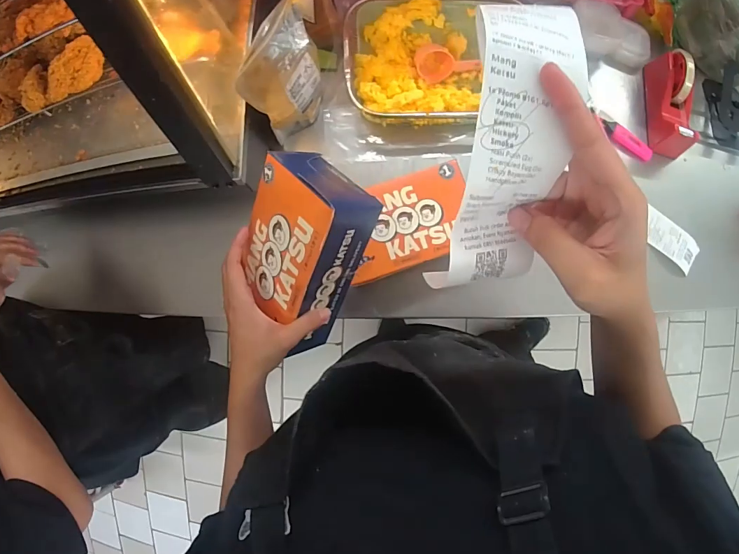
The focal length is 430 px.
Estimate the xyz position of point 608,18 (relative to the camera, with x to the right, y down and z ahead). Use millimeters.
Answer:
(368, -393, 495)

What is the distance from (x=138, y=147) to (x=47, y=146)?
18.1cm

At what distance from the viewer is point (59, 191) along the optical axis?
0.48 meters

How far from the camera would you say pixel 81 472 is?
50.2cm

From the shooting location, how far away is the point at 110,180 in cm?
48.1

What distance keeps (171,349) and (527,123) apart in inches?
30.97

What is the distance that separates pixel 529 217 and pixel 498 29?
9.9 cm

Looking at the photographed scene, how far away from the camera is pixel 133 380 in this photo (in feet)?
1.98

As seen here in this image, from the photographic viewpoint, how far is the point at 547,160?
0.644 ft

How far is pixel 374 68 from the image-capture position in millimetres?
558

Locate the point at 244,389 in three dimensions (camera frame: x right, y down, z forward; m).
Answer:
(-0.120, 0.109, 0.396)

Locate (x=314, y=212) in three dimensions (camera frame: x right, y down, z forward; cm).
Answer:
(-4.5, -5.4, 35.2)

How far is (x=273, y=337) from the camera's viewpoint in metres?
0.39

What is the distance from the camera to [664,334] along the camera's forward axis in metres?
1.25

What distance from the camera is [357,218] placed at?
14.46 inches
